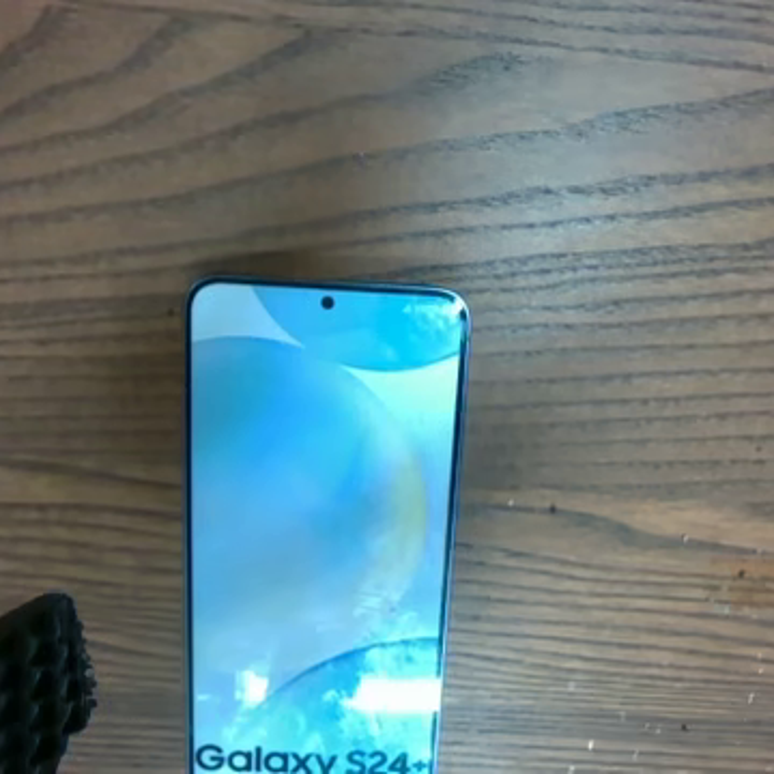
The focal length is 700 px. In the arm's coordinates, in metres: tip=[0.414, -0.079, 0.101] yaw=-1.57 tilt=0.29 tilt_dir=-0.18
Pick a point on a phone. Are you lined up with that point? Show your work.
Phone: pixel (327, 364)
Spot straight below the gripper: (400, 447)
Gap right in the picture ≈ -0.020 m
Gap up in the picture ≈ 0.023 m
Picture right, in the arm's axes = (cos(yaw), sin(yaw)) = (cos(-1.57), sin(-1.57)) = (0.001, -1.000)
Picture up, in the arm's axes = (-sin(yaw), cos(yaw)) = (1.000, 0.001)
Move = gap right × picture right + gap up × picture up = -0.020 × (0.001, -1.000) + 0.023 × (1.000, 0.001) = (0.023, 0.020) m
New position = tip + move = (0.414, -0.079) + (0.023, 0.020) = (0.437, -0.059) m
Length of the move = √(0.023² + 0.020²) = 0.030 m
Lined up (within 0.02 m)? 0.030 ≥ 0.02, so no
